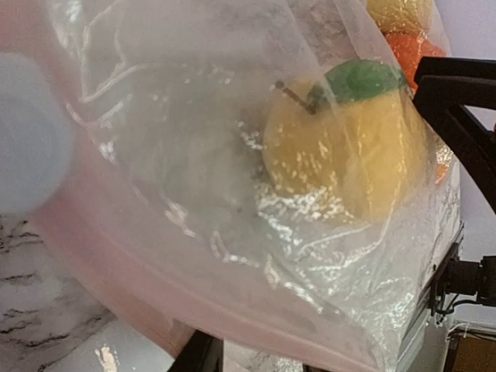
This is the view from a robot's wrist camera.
For someone behind the camera facing the same way, is the yellow fruit seen at (399, 3) on their right-hand side? -> yes
Judging by the camera image, is 'the gripper is not to the right of the yellow fruit seen at (399, 3)' true or false? -> true
